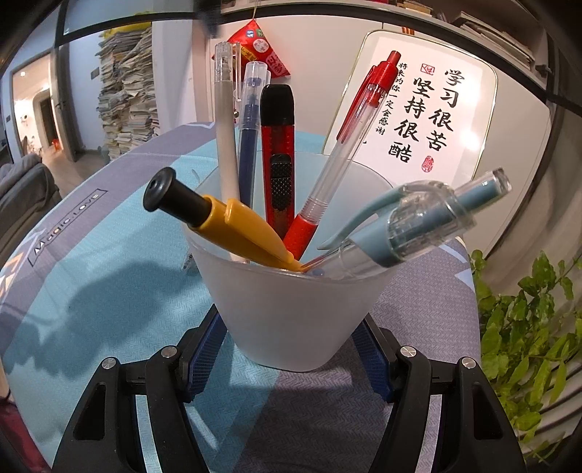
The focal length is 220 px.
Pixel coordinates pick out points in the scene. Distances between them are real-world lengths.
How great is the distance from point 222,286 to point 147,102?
1172 millimetres

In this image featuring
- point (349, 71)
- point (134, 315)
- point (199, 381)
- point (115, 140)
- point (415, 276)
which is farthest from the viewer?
point (115, 140)

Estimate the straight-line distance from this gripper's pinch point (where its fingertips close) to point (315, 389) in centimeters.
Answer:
4.9

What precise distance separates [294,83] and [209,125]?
271mm

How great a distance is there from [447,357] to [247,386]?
5.35 inches

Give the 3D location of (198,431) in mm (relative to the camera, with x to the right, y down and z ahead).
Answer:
(-49, 99, 84)

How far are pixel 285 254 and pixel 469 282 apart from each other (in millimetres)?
195

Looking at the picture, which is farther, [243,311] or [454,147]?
[454,147]

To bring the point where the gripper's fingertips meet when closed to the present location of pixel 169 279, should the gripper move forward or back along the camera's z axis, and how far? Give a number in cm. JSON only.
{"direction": "forward", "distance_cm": 2.5}

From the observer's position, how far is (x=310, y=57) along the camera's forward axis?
42.4 centimetres

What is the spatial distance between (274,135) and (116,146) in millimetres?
1671

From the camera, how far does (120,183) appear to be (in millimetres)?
256

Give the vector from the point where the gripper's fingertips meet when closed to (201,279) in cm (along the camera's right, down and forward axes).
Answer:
(-6.6, -1.4, 2.8)

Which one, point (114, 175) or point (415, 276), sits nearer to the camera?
point (415, 276)

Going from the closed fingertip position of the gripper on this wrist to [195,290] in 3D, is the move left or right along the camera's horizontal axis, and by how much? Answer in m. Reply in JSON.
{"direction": "left", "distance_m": 0.068}

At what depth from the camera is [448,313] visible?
0.464ft

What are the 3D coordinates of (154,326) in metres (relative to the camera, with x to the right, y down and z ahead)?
(-0.092, 0.053, 0.126)

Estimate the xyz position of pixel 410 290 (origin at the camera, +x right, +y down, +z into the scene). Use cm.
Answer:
(9.6, 3.3, 15.8)

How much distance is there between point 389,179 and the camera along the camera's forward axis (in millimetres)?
240

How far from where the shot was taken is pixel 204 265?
0.065 m

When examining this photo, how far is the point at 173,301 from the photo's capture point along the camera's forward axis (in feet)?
0.465

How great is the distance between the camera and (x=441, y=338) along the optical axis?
0.127 metres

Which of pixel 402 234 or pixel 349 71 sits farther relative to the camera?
pixel 349 71

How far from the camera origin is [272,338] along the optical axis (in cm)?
8.2

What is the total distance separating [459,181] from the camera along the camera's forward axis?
0.191 meters

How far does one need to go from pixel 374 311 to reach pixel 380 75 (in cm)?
14.1

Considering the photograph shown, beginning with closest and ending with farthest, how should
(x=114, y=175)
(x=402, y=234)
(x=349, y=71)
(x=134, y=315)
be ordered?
(x=402, y=234) → (x=134, y=315) → (x=114, y=175) → (x=349, y=71)
